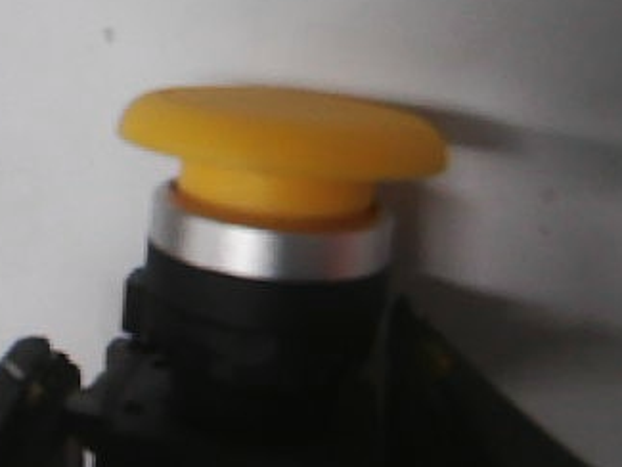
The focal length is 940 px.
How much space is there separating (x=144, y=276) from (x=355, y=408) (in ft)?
0.097

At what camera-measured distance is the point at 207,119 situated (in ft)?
0.321

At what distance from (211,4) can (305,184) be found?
0.136 feet

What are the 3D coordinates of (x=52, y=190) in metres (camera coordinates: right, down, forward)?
(-0.039, -0.006, 0.141)

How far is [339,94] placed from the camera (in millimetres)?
126

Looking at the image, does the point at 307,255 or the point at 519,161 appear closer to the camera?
the point at 307,255

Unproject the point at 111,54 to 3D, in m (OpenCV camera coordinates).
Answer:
(-0.029, -0.026, 0.134)

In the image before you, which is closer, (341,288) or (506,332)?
(341,288)

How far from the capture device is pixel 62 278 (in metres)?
0.144

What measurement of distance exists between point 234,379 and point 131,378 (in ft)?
0.037

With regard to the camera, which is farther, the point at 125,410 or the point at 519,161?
the point at 519,161

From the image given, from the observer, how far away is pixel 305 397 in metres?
0.103

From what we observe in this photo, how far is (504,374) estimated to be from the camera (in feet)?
0.426

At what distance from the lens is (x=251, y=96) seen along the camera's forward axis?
0.373 feet

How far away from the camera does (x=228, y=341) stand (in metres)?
0.100

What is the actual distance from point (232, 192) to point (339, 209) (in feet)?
0.040

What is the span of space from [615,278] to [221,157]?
56mm

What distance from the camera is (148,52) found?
133 mm

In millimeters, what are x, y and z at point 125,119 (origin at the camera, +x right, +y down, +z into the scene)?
(-21, -13, 104)

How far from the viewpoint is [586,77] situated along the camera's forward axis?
120mm
